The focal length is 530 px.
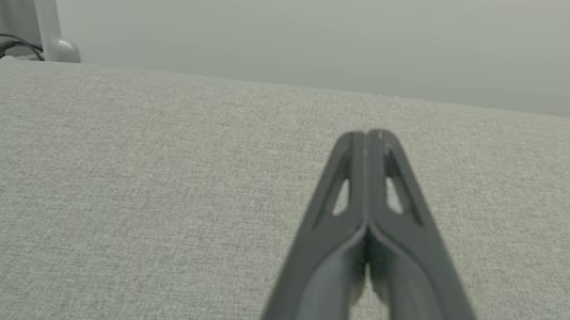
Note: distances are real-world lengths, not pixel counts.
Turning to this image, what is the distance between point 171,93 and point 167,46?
0.317 m

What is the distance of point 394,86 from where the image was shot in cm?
69.5

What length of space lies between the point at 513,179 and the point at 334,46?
373 mm

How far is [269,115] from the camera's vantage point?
0.409 m

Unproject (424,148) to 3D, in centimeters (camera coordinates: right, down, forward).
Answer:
(10.4, -0.9, 38.0)

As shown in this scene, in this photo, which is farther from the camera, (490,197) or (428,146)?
(428,146)

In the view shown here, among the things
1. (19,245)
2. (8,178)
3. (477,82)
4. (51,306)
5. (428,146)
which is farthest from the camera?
(477,82)

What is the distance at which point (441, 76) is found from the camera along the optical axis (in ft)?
2.206

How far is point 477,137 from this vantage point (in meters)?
0.407

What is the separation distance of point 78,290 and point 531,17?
0.574 metres

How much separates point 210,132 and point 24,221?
0.427ft

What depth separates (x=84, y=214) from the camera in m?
0.312

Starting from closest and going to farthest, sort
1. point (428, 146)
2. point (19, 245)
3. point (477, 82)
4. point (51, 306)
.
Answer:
point (51, 306) < point (19, 245) < point (428, 146) < point (477, 82)

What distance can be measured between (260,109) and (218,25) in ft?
1.029

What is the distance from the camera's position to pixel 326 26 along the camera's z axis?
660 millimetres

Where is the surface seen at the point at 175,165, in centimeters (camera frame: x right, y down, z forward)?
(-6.9, 0.3, 35.0)

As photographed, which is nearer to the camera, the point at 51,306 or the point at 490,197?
the point at 51,306

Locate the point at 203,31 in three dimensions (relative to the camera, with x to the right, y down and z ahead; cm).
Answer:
(-10.7, -17.4, 70.1)

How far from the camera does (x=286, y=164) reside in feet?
1.163

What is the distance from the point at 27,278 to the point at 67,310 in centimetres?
3.1

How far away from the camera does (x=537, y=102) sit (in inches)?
26.37

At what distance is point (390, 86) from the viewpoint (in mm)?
696
